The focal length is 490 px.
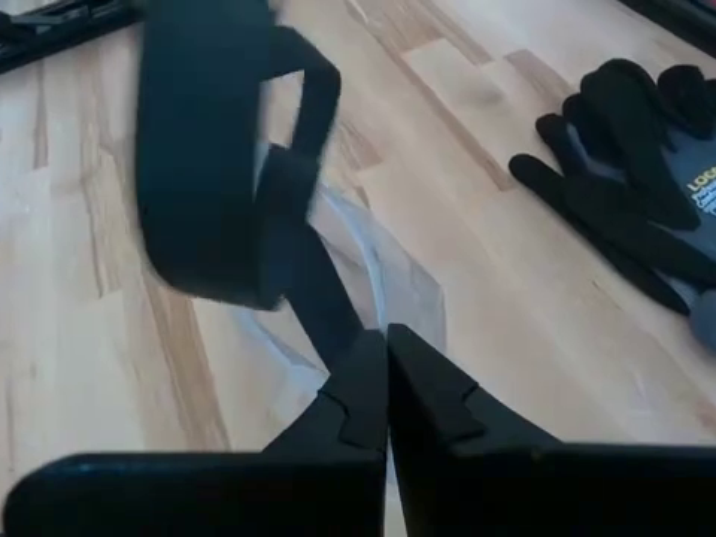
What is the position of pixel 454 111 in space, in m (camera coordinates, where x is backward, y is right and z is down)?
(-0.366, 0.071, -0.118)

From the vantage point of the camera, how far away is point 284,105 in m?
0.399

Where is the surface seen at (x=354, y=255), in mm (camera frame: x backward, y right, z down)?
(-305, -3, -8)

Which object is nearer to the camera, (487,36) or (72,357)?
(72,357)

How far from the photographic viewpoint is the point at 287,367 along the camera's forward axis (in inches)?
10.57

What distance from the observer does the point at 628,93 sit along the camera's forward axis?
1.008 ft

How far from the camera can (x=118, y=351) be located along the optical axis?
0.288 meters

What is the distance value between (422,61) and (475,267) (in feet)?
0.685

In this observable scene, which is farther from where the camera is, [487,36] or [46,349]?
[487,36]

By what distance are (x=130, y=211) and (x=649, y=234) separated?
339 mm

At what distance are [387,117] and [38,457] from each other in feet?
1.040

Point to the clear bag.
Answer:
[355,269]

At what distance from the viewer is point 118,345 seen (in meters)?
0.290

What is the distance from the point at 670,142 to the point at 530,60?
13.8 centimetres

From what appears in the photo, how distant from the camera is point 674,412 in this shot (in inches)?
9.08

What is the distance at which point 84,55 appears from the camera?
494mm

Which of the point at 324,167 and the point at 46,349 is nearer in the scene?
the point at 46,349

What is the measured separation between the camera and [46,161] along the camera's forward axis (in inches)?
15.85
